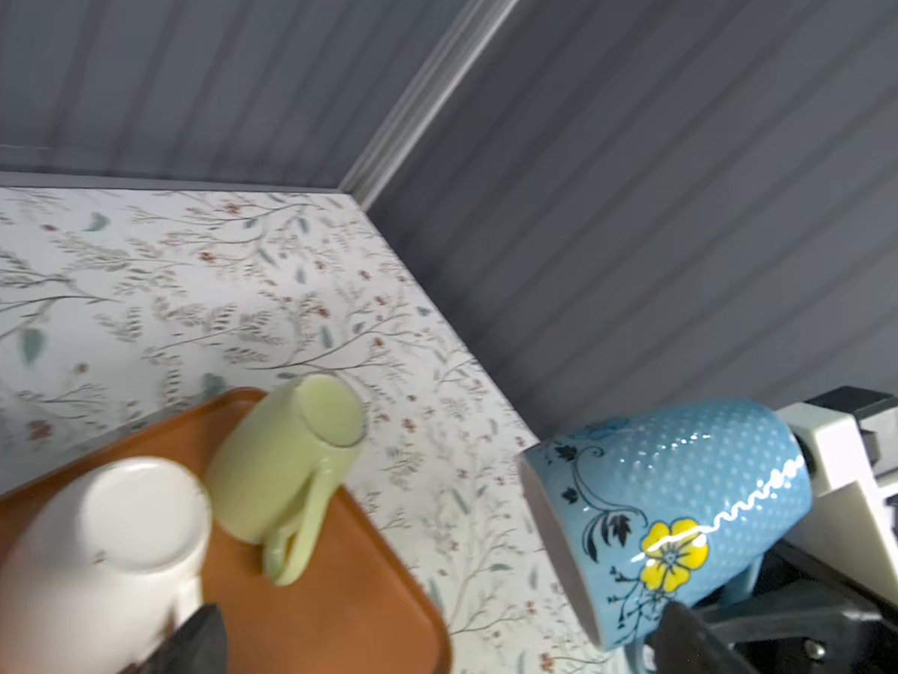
In this image, the green mug at pixel (275, 472) sits on the gripper's left.
Only counting the approach direction, the green mug at pixel (275, 472) is forward of the fingertip plane by 19 centimeters.
Between the white mug at pixel (95, 582) and the blue mug at pixel (667, 495), the closer to the fingers is the blue mug.
